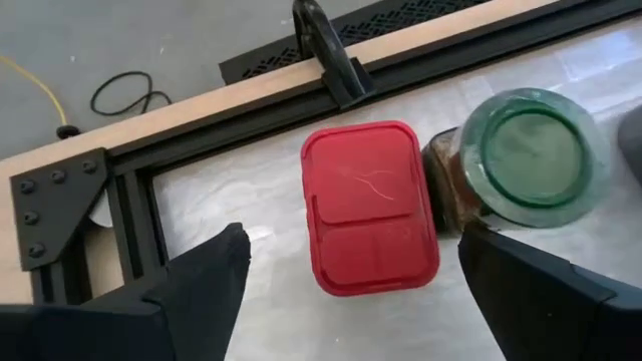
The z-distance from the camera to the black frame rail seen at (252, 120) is 21 centimeters.
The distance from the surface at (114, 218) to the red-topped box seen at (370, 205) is 17 centimeters.
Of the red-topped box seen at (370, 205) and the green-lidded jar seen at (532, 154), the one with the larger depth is the red-topped box.
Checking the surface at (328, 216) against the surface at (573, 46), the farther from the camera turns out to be the surface at (573, 46).
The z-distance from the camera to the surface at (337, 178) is 12 centimeters.
